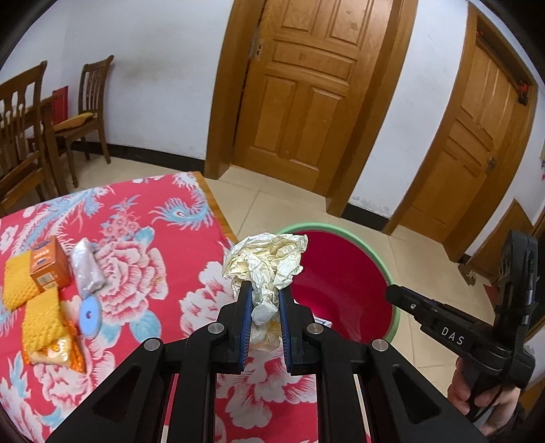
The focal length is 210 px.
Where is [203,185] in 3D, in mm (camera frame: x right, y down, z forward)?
(-117, -87, 363)

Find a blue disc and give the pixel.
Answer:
(90, 315)

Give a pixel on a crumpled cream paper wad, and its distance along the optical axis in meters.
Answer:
(266, 258), 0.124 meters

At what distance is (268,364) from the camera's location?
0.559 ft

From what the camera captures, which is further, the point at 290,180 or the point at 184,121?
the point at 290,180

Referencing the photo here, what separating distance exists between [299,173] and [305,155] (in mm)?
150

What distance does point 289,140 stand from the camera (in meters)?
1.369

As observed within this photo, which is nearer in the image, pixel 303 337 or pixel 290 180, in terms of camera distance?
pixel 303 337

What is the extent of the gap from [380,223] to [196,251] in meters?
1.419

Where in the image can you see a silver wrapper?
(87, 269)

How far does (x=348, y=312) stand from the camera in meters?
0.414

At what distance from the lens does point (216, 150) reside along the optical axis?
1260mm

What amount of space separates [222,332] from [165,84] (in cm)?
151.8

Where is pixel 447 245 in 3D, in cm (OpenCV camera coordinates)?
(170.1, 11.4, 145.9)

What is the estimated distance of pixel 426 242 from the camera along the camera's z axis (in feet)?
4.804

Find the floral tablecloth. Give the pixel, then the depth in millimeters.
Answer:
[143,238], 243 millimeters

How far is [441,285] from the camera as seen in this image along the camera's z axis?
112.5cm

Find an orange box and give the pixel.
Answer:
(47,262)

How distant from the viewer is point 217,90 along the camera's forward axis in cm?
99.8

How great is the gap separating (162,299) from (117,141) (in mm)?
1814

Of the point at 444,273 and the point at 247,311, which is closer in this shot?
the point at 247,311

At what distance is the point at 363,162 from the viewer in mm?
1107
